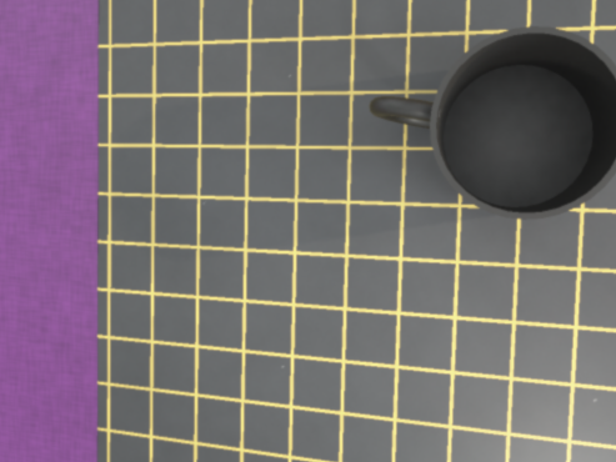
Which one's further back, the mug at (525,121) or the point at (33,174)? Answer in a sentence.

Of the two, the mug at (525,121) and the point at (33,174), the farther is the point at (33,174).

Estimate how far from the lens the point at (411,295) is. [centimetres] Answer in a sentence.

In camera coordinates, the point at (411,295) has a depth of 39.1 centimetres.

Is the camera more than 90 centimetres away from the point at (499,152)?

Nope.

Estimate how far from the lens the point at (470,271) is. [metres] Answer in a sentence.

In this image, the depth of the point at (470,271) is roughly 0.381 metres.

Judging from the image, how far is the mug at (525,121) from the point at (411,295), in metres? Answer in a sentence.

The real-world distance between the mug at (525,121) and the point at (411,295) is approximately 0.125 metres.

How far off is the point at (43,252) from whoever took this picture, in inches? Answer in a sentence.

The point at (43,252) appears at a camera distance of 46.0 inches.

